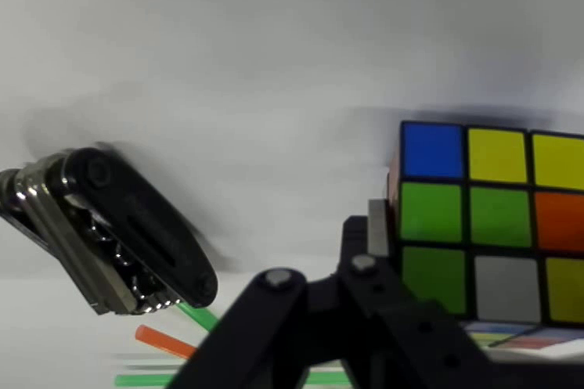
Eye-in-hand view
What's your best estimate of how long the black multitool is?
Looks like 8 centimetres.
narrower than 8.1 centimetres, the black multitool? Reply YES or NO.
YES
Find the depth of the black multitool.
Its depth is about 20 centimetres.
